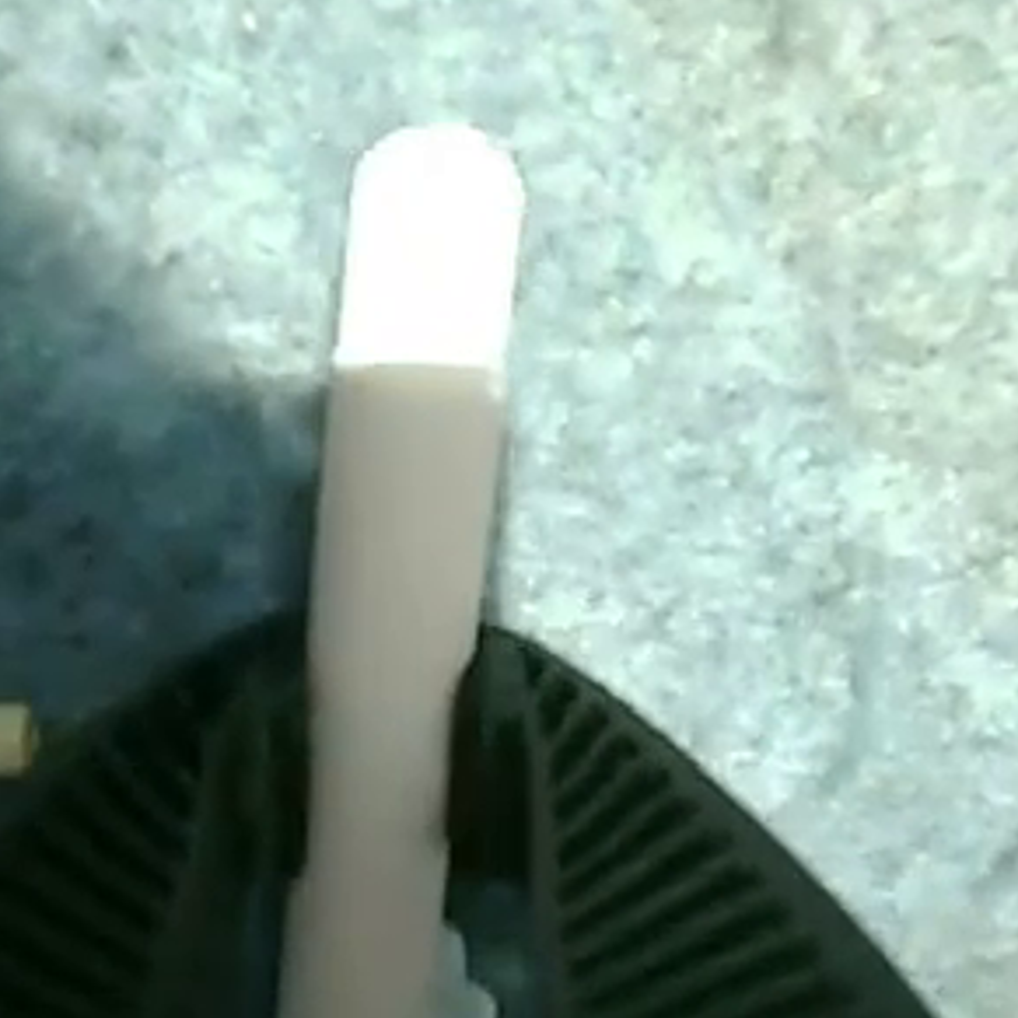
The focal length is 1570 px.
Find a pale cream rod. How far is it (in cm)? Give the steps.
Pixel: (425, 341)
Endpoints: (308, 663), (458, 678)
Span in the image = sqrt((458 - 308)^2 + (678 - 663)^2) = 151 px
Physical span ≈ 1.1 cm
Distance from the camera = focal length * physical span / span in the image = 1570 * 1.1 / 151 = 11.4 cm
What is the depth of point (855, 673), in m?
0.121
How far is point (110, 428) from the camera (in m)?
0.113
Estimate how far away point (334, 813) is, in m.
0.114
